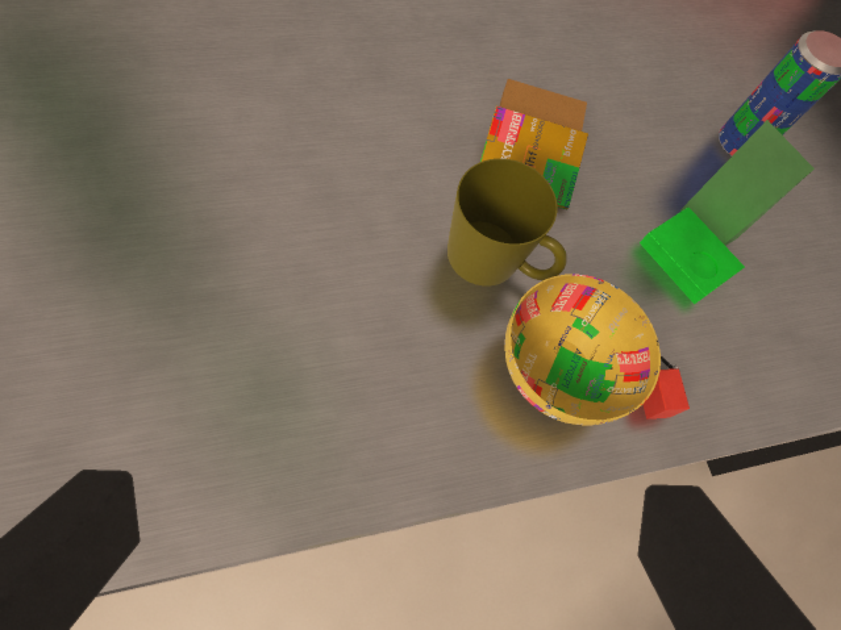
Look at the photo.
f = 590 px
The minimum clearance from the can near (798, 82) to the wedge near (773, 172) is 0.073 m.
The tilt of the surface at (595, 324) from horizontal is 52°.
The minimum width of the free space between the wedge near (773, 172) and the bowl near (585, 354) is 0.161 m.
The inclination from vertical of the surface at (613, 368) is 42°.
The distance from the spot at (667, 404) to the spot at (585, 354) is 0.081 m.
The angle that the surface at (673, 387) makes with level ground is 0°.
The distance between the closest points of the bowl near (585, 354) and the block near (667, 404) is 0.015 m.
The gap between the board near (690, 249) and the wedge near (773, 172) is 0.005 m.
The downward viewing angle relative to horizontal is 66°.
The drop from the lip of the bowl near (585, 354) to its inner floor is 0.062 m.
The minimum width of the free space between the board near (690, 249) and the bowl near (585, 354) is 0.102 m.
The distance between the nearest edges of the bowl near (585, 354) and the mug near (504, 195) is 0.009 m.
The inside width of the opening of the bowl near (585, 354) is 0.122 m.
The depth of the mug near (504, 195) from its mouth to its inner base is 0.087 m.
